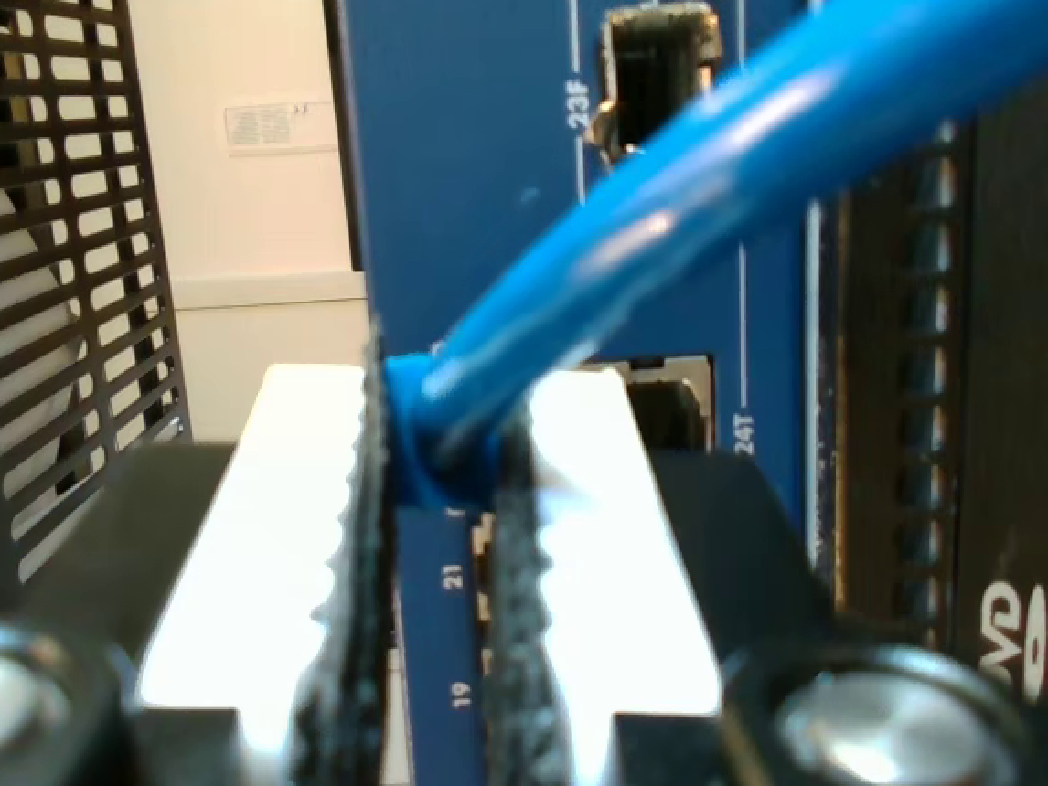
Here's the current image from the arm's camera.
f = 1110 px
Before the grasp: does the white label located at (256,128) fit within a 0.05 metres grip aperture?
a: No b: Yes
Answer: a
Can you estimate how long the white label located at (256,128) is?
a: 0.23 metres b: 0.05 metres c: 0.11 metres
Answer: a
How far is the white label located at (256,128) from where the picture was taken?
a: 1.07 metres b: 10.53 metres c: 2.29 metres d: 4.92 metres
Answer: c
